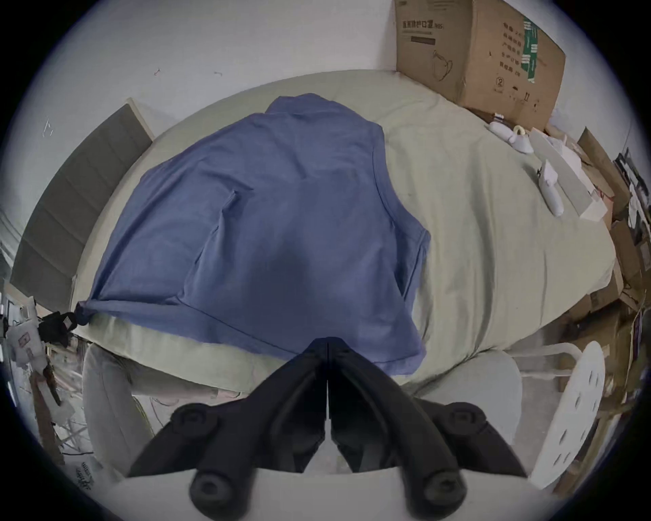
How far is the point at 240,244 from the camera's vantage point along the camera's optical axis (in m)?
0.188

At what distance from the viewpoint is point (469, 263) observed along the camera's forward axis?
0.519 feet

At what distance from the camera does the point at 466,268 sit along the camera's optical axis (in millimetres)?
157

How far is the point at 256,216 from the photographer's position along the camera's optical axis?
199mm

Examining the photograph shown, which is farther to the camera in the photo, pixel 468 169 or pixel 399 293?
pixel 468 169

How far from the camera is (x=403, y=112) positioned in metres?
0.317

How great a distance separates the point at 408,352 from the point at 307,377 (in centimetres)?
9.9

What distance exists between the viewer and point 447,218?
7.26 inches

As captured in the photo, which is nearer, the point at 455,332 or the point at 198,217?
the point at 455,332

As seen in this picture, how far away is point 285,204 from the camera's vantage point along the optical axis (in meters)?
0.206

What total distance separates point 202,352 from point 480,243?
1.014ft

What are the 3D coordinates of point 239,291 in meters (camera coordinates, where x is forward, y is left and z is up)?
(0.171, 0.082, -0.029)

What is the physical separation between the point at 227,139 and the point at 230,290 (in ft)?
1.248

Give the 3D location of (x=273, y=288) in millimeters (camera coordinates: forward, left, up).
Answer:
(169, 47, -24)

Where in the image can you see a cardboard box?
(476,52)

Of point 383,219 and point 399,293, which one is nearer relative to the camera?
point 399,293

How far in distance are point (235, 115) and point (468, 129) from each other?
2.092ft

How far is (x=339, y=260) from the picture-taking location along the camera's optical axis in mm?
172
